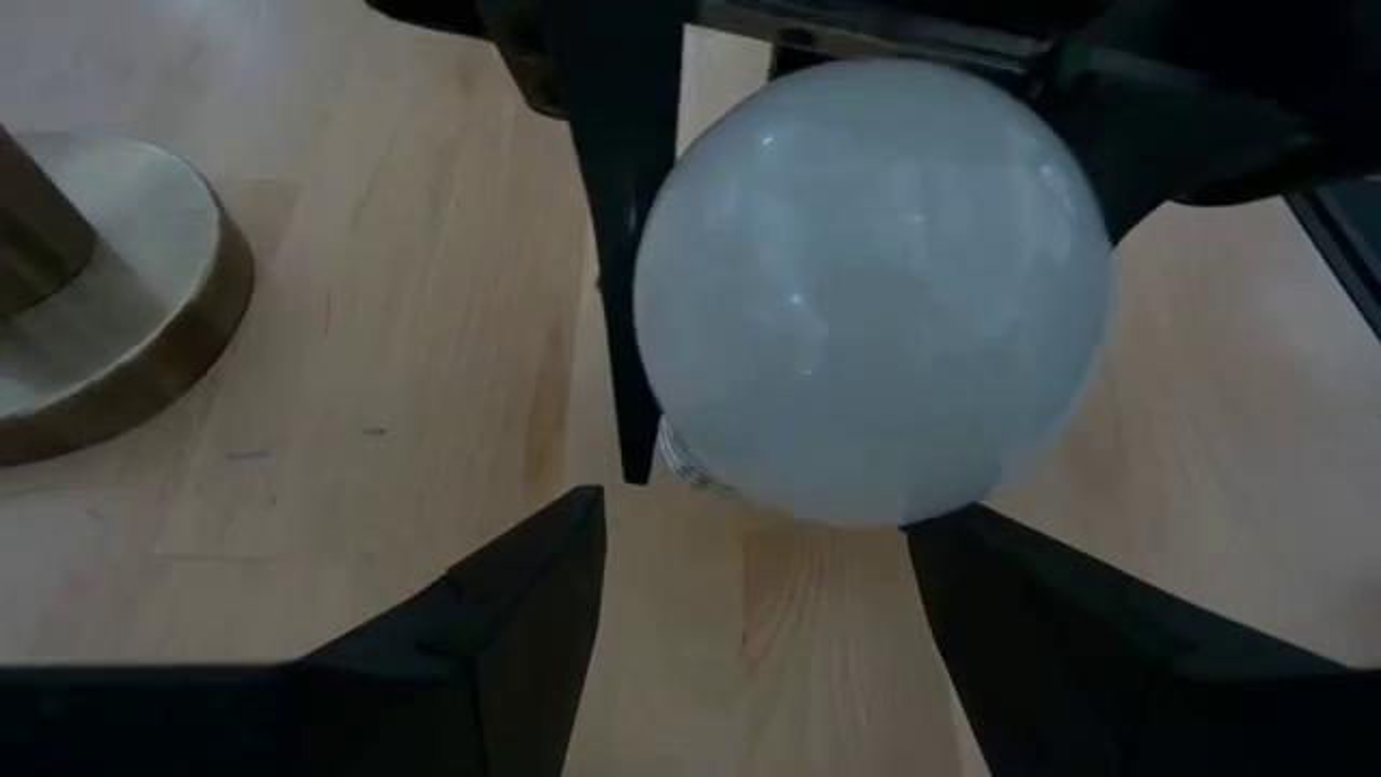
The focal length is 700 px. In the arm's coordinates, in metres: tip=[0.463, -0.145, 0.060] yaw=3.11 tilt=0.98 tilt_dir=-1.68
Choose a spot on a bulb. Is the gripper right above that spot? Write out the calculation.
Bulb: at (874, 322)
Spot straight below the gripper: (760, 516)
Error right in the picture ≈ 0.004 m
Error up in the picture ≈ -0.001 m
Picture right, in the arm's axes = (cos(yaw), sin(yaw)) = (cos(3.11), sin(3.11)) = (-1.000, 0.032)
Picture up, in the arm's axes = (-sin(yaw), cos(yaw)) = (-0.032, -1.000)
Move = error right × picture right + error up × picture up = 0.004 × (-1.000, 0.032) + (-0.001) × (-0.032, -1.000) = (-0.004, 0.001) m
Target = tip + move = (0.463, -0.145) + (-0.004, 0.001) = (0.459, -0.144) m
Length of the move = √((-0.004)² + 0.001²) = 0.004 m
Lined up (within 0.02 m)? 0.004 < 0.02, so yes
